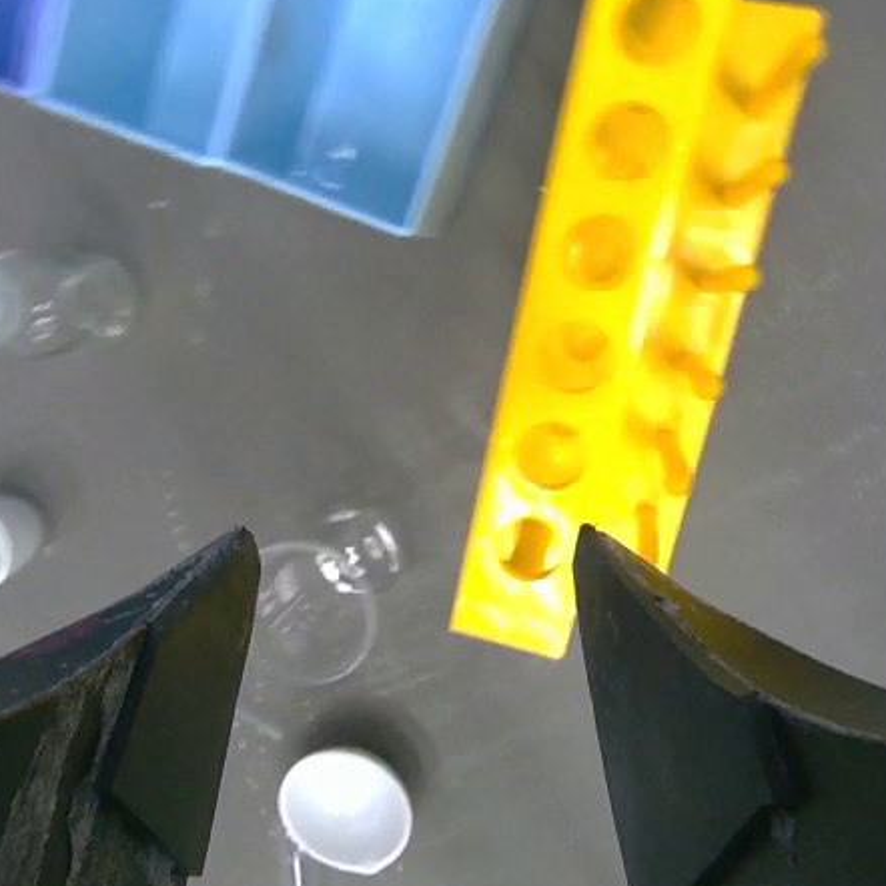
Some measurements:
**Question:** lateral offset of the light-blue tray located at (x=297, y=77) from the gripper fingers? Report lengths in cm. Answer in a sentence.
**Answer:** The TCP must translate sideways to align with the light-blue tray located at (x=297, y=77), by 4.9 centimetres left.

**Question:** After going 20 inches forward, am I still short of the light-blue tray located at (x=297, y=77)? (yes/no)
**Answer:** No.

